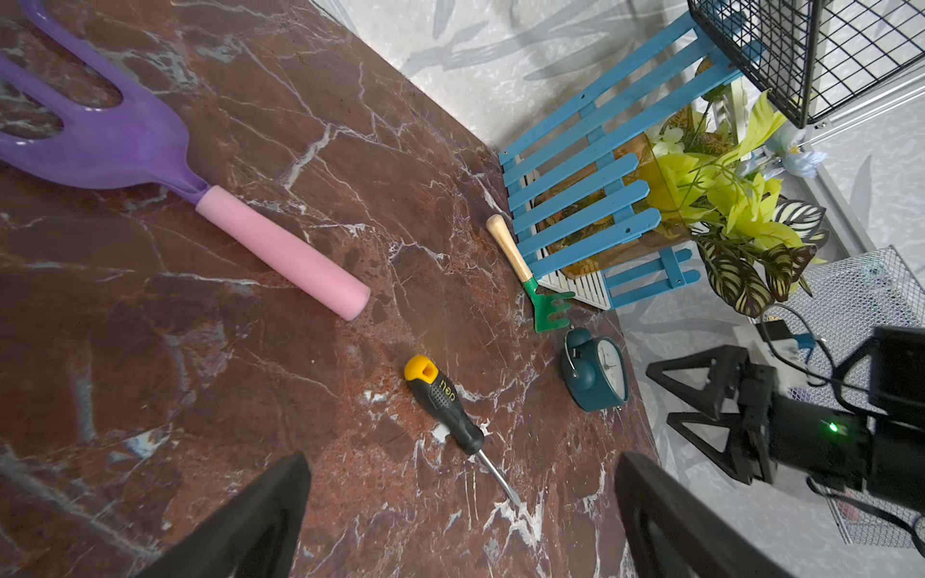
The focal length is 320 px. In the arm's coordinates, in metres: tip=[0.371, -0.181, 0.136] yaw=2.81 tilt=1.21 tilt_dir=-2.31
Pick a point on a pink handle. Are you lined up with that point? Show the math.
Pink handle: pixel (284, 251)
Spot straight below the gripper: (285, 488)
Gap right in the picture ≈ -0.041 m
Gap up in the picture ≈ 0.110 m
Picture right, in the arm's axes = (cos(yaw), sin(yaw)) = (cos(2.81), sin(2.81)) = (-0.946, 0.326)
Picture up, in the arm's axes = (-sin(yaw), cos(yaw)) = (-0.326, -0.946)
Move = gap right × picture right + gap up × picture up = -0.041 × (-0.946, 0.326) + 0.110 × (-0.326, -0.946) = (0.003, -0.117) m
Goal = tip + move = (0.371, -0.181) + (0.003, -0.117) = (0.374, -0.298) m
Distance to move = √(0.003² + (-0.117)²) = 0.117 m
Lined up (within 0.02 m)? 0.117 ≥ 0.02, so no
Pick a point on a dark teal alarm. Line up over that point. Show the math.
Dark teal alarm: pixel (592, 360)
Spot straight below the gripper: (285, 488)
Gap right in the picture ≈ 0.318 m
Gap up in the picture ≈ 0.139 m
Picture right, in the arm's axes = (cos(yaw), sin(yaw)) = (cos(2.81), sin(2.81)) = (-0.946, 0.326)
Picture up, in the arm's axes = (-sin(yaw), cos(yaw)) = (-0.326, -0.946)
Move = gap right × picture right + gap up × picture up = 0.318 × (-0.946, 0.326) + 0.139 × (-0.326, -0.946) = (-0.346, -0.028) m
Goal = tip + move = (0.371, -0.181) + (-0.346, -0.028) = (0.025, -0.209) m
Distance to move = √((-0.346)² + (-0.028)²) = 0.347 m
Lined up already (within 0.02 m)? 0.347 ≥ 0.02, so no
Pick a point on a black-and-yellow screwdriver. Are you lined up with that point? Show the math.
Black-and-yellow screwdriver: pixel (431, 386)
Spot straight below the gripper: (285, 488)
Gap right in the picture ≈ 0.074 m
Gap up in the picture ≈ 0.061 m
Picture right, in the arm's axes = (cos(yaw), sin(yaw)) = (cos(2.81), sin(2.81)) = (-0.946, 0.326)
Picture up, in the arm's axes = (-sin(yaw), cos(yaw)) = (-0.326, -0.946)
Move = gap right × picture right + gap up × picture up = 0.074 × (-0.946, 0.326) + 0.061 × (-0.326, -0.946) = (-0.090, -0.034) m
Goal = tip + move = (0.371, -0.181) + (-0.090, -0.034) = (0.281, -0.215) m
Distance to move = √((-0.090)² + (-0.034)²) = 0.096 m
Lined up (within 0.02 m)? 0.096 ≥ 0.02, so no
